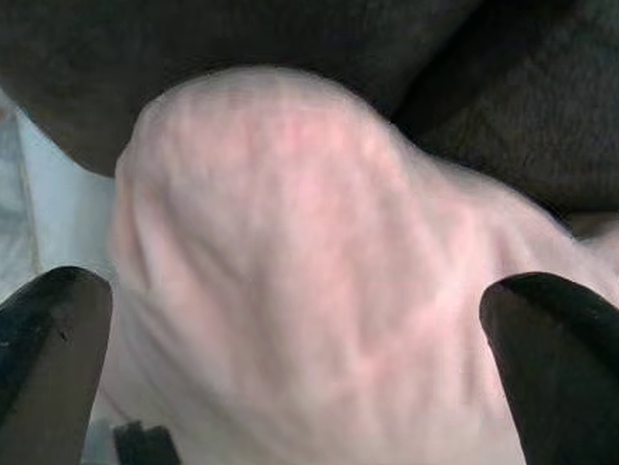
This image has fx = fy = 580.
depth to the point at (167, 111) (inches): 6.6
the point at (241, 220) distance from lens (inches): 6.7
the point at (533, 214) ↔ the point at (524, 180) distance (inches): 0.8
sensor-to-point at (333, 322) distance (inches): 7.1
